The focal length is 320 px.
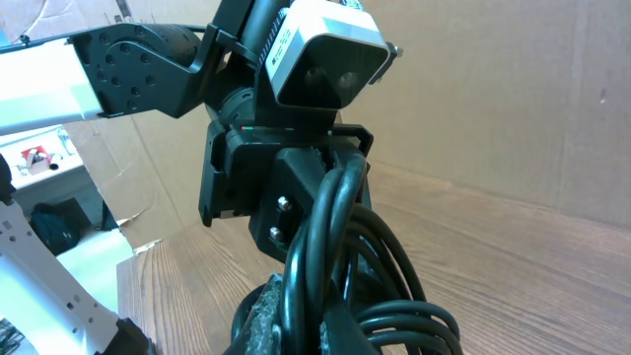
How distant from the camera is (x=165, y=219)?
3.061 feet

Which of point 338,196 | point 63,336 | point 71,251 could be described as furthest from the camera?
point 71,251

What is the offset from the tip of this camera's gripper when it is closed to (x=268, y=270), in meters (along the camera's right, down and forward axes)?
(-0.095, 0.169, 0.592)

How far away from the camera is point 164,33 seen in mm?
218

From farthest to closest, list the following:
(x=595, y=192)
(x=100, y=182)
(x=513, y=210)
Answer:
(x=100, y=182)
(x=513, y=210)
(x=595, y=192)

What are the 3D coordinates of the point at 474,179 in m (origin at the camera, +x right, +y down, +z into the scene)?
(0.384, 0.009, 0.757)

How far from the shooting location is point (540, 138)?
1.972 ft

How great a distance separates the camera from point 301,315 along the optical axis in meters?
0.070

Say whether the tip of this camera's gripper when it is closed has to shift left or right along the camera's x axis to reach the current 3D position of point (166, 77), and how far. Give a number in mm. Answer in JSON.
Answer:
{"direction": "left", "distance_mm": 97}

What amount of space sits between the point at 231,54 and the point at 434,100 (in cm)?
65.4

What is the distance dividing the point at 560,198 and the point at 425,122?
1.095 feet

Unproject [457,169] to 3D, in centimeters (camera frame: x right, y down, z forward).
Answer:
(35.7, -1.7, 78.6)

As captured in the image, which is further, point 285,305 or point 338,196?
point 338,196

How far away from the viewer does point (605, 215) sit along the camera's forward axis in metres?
0.559

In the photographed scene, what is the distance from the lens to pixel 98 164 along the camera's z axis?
32.23 inches

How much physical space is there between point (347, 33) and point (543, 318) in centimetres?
50.4

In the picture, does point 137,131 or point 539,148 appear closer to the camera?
point 539,148

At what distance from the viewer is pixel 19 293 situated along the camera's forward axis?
0.324m

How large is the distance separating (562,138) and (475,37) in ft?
0.820

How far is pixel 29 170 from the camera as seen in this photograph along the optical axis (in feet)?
9.034

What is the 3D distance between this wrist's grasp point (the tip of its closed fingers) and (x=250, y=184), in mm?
87

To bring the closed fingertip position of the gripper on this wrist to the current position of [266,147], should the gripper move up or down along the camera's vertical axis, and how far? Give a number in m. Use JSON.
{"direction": "up", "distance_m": 0.049}

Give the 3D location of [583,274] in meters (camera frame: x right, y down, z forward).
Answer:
(0.412, 0.150, 0.483)

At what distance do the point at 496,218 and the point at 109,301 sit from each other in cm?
87.4

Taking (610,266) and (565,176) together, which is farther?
(565,176)

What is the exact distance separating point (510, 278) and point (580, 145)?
0.875ft

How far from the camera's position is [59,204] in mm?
2877
